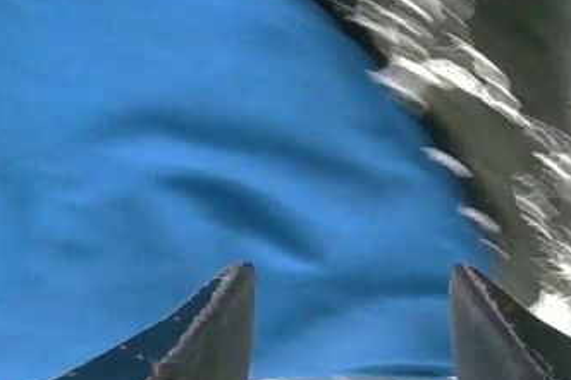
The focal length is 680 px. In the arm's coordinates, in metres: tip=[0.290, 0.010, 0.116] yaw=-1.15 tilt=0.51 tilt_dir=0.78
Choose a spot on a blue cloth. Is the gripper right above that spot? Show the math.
Blue cloth: pixel (153, 119)
Spot straight below the gripper: (409, 133)
Gap right in the picture: about -0.098 m
Gap up in the picture: about 0.002 m
Picture right, in the arm's axes = (cos(yaw), sin(yaw)) = (cos(-1.15), sin(-1.15)) = (0.408, -0.913)
Picture up, in the arm's axes = (-sin(yaw), cos(yaw)) = (0.913, 0.408)
Move = gap right * picture right + gap up * picture up = -0.098 * (0.408, -0.913) + 0.002 * (0.913, 0.408) = (-0.038, 0.090) m
New position = tip + move = (0.290, 0.010) + (-0.038, 0.090) = (0.252, 0.100) m
Length of the move = sqrt((-0.038)^2 + 0.090^2) = 0.098 m
Lined up (within 0.02 m)? 0.098 >= 0.02, so no
